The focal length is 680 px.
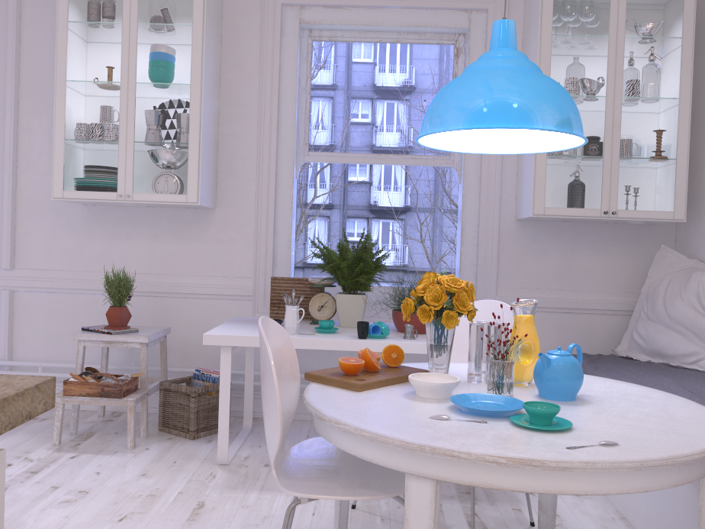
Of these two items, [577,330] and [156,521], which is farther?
[577,330]

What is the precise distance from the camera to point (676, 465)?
143cm

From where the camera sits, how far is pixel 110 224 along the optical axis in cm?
409

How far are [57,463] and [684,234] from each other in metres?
3.53

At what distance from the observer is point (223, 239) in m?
4.08

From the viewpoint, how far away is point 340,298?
11.4 ft

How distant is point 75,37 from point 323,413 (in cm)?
294

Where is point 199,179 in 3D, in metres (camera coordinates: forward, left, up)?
(3.69, 0.84, 0.46)

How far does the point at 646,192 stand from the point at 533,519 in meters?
1.89

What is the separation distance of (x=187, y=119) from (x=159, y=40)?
0.45 meters

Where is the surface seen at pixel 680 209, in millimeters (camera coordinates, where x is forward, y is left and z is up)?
(3615, -1750, 293)

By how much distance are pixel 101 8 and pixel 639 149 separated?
300 centimetres

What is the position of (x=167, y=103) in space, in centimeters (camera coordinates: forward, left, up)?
(367, 101, 88)

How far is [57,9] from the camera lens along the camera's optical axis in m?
3.68

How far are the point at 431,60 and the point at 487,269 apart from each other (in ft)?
4.36

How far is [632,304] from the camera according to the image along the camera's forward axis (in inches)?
158

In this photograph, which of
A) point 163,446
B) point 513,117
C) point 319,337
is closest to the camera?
point 513,117

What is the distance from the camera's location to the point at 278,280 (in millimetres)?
3761

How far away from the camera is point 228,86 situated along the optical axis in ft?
13.3

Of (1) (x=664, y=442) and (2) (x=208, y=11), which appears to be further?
(2) (x=208, y=11)

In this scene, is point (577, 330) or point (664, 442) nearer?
point (664, 442)

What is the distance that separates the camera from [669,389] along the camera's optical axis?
2872mm

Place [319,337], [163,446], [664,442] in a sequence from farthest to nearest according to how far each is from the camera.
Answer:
[163,446] → [319,337] → [664,442]
